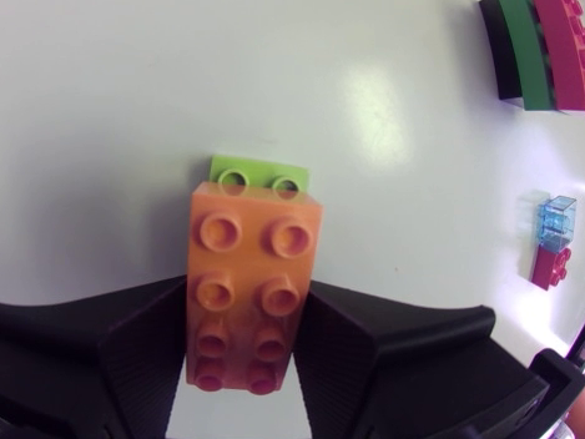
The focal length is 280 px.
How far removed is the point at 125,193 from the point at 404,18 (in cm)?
14.4

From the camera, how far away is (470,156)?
120mm

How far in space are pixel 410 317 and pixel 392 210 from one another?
0.071 meters

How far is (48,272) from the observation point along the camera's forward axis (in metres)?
0.095

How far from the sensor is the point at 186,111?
93 millimetres

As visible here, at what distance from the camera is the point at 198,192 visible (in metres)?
0.066

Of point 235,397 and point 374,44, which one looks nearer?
point 374,44

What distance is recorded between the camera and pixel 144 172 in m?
0.095

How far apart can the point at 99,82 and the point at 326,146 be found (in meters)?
0.093

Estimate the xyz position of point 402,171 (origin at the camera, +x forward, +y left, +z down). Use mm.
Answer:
(114, -47, -20)

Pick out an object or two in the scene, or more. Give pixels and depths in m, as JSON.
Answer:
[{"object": "light-green brick", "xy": [257, 176], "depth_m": 0.087}, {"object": "long orange brick", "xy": [243, 288], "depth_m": 0.072}]

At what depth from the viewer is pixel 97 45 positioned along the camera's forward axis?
0.078 metres

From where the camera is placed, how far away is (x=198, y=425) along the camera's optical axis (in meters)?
0.131

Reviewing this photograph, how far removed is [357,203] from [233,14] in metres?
0.090

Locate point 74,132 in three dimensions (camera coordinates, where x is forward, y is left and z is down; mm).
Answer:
(84, 85, -34)

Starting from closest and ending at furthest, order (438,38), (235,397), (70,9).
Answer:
(70,9)
(438,38)
(235,397)

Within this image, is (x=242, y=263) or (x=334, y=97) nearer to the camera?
(x=242, y=263)

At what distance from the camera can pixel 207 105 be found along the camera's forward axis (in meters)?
0.094
